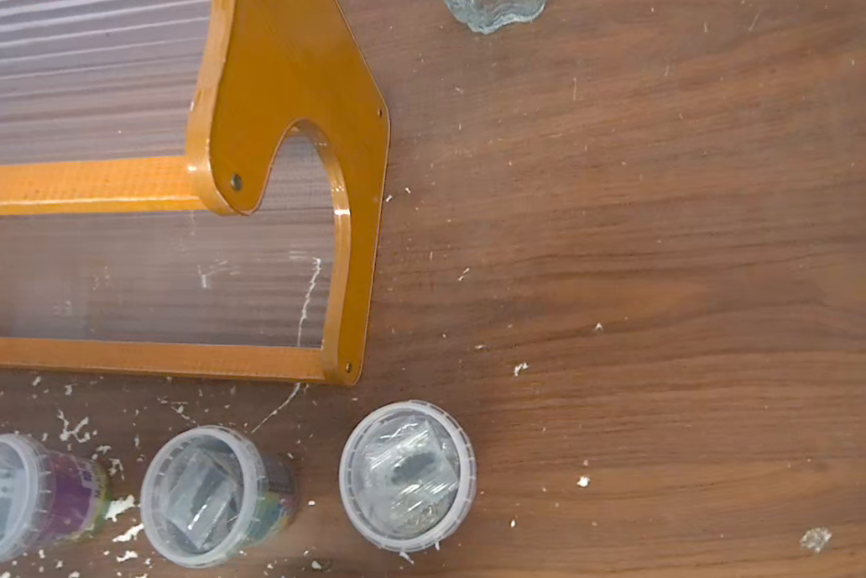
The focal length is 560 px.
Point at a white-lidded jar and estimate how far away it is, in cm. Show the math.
Pixel: (407, 470)
Edge pixels: (340, 476), (476, 476)
Size in the image = 476 − 340 = 136 px
Physical size ≈ 7.0 cm
Distance from the camera = focal length × physical size / size in the image = 560 × 7.0 / 136 = 28.8 cm
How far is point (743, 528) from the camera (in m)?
0.301
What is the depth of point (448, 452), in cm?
28.3
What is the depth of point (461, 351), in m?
0.358
